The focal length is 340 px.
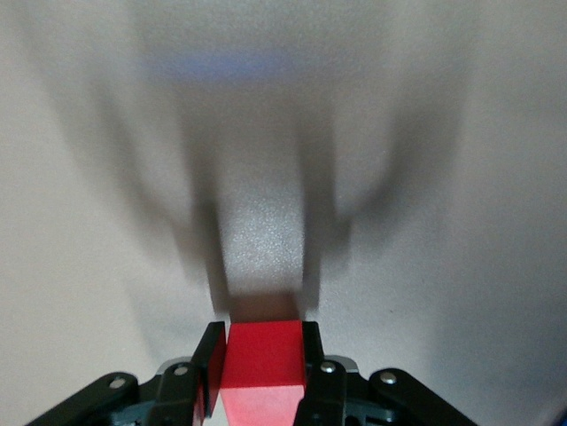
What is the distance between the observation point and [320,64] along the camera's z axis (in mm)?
112

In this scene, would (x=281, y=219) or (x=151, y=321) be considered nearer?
(x=281, y=219)

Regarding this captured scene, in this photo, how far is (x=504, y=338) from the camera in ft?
0.590

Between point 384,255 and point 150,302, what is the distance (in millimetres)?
111

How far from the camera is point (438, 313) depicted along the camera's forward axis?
0.169 metres

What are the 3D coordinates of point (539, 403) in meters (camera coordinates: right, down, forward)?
(0.157, 0.116, 0.210)

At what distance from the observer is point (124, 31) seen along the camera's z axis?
106 millimetres

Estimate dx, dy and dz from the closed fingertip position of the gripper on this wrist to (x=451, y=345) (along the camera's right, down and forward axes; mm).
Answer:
(100, 10, 18)

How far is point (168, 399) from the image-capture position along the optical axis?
0.095 meters

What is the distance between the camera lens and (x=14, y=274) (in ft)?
0.497

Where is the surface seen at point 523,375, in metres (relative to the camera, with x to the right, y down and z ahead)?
(0.137, 0.093, 0.196)

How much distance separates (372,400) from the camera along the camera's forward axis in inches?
4.17

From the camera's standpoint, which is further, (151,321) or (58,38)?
(151,321)

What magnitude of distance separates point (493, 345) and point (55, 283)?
8.74 inches

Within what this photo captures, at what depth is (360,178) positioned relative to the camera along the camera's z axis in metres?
0.132

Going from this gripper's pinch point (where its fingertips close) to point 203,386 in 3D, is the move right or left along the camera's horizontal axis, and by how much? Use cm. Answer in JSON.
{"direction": "left", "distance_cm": 1.8}

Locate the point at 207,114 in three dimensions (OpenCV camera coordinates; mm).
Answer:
(-27, -35, 119)

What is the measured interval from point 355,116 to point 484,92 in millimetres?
45

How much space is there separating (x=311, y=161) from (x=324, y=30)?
0.044 metres

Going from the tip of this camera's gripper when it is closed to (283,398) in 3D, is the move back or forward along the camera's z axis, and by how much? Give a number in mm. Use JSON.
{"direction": "back", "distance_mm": 27}

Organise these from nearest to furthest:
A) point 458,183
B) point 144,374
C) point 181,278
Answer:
point 458,183 → point 181,278 → point 144,374

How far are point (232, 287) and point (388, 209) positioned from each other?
0.255ft

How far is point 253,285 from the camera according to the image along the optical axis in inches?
6.20

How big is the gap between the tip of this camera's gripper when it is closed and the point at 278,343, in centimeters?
1.4

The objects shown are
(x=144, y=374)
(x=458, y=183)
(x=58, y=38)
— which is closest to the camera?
(x=58, y=38)

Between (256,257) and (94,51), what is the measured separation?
0.312 feet

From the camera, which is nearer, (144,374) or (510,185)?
(510,185)
